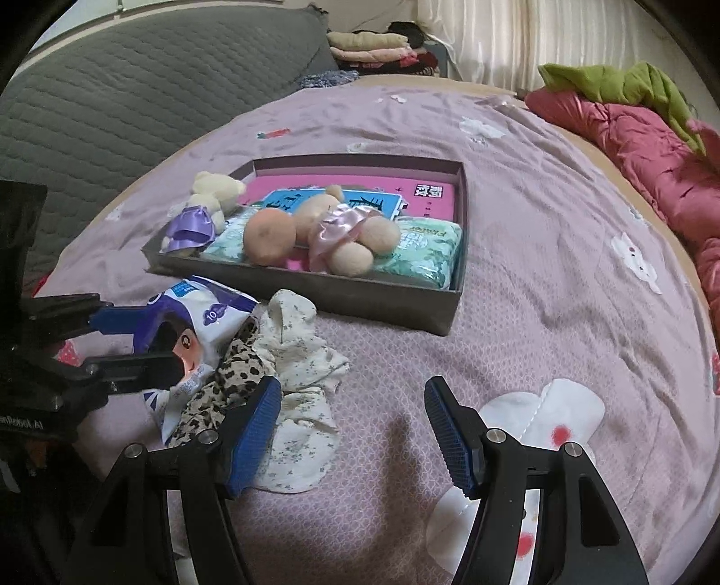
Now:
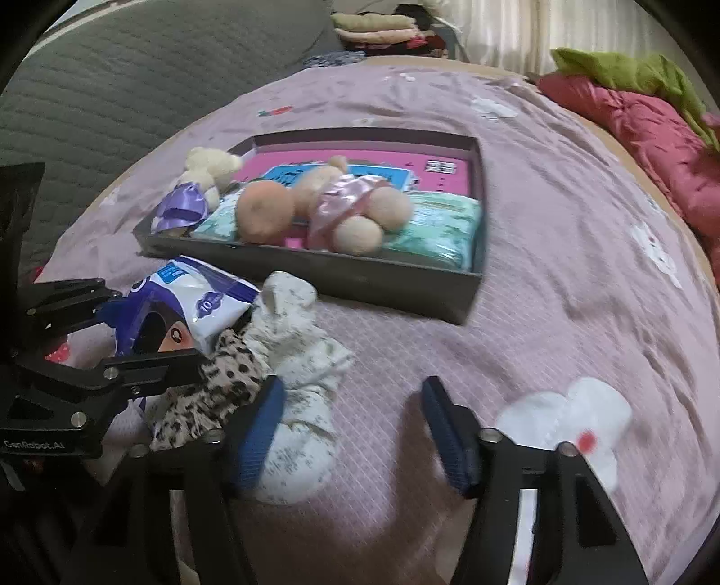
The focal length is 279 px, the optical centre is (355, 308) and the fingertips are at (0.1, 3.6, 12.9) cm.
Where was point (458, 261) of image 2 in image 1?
[440, 281]
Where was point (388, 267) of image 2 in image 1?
[378, 286]
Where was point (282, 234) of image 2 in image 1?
[285, 256]
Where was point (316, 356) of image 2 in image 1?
[317, 362]
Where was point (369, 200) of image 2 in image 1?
[362, 229]
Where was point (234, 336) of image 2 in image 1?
[244, 344]
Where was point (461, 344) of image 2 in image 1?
[443, 352]
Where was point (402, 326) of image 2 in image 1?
[392, 338]
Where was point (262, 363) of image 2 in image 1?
[269, 367]
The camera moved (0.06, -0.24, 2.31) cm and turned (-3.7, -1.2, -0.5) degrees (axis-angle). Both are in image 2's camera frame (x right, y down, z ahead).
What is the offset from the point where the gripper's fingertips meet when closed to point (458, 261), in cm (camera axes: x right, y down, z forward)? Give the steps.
In image 1: (440, 281)
Lens distortion: too large to triangulate
Estimated depth ≈ 13.0 cm
Right of the camera ≈ 5.1 cm
Down from the camera ≈ -2.3 cm
From the fingertips = (right, down, depth) − fingertips = (5.1, -2.3, 13.0) − (0.1, 3.6, 12.9) = (5.0, -5.9, 0.1) cm
Between the fingers? no
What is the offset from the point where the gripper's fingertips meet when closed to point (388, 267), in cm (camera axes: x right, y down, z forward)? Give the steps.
In image 1: (378, 286)
Lens distortion: small
With the camera's turn undone = (378, 286) rotated by (3.7, 1.2, 0.5) degrees = (384, 268)
Shift in x = 384 − 388 = -4 px, too small to triangulate
Estimated depth ≈ 13.2 cm
Right of the camera = (x − centre x) × depth / focal length = (388 − 355) × 13.2 / 279 = 1.6 cm
Down from the camera = (y − centre y) × depth / focal length = (267 − 308) × 13.2 / 279 = -1.9 cm
From the fingertips = (right, down, depth) − fingertips = (1.6, -1.9, 13.2) − (0.1, 3.6, 12.9) = (1.5, -5.5, 0.3) cm
Between the fingers? no
